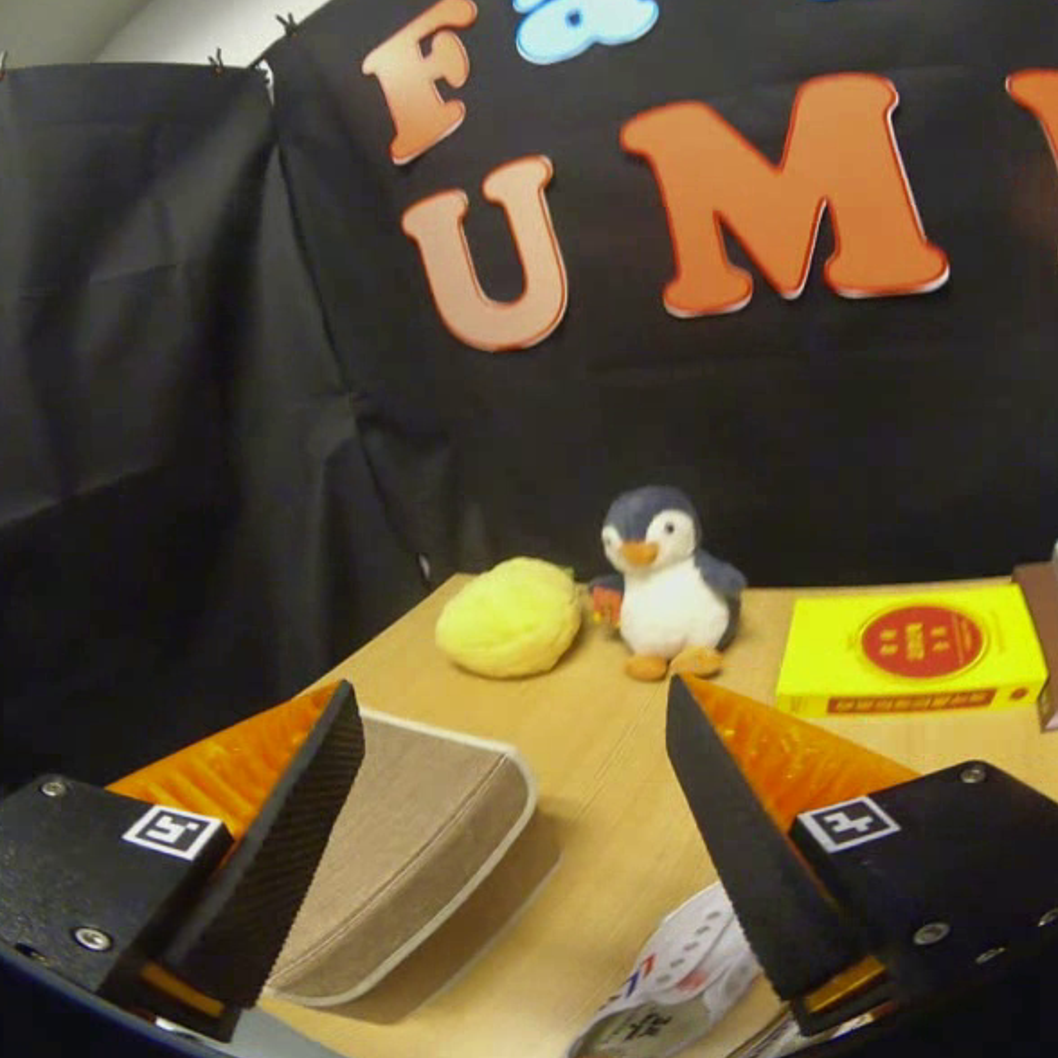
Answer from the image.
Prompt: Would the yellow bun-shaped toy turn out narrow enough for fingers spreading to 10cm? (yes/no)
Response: No.

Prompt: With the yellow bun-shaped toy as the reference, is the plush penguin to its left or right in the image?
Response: Right.

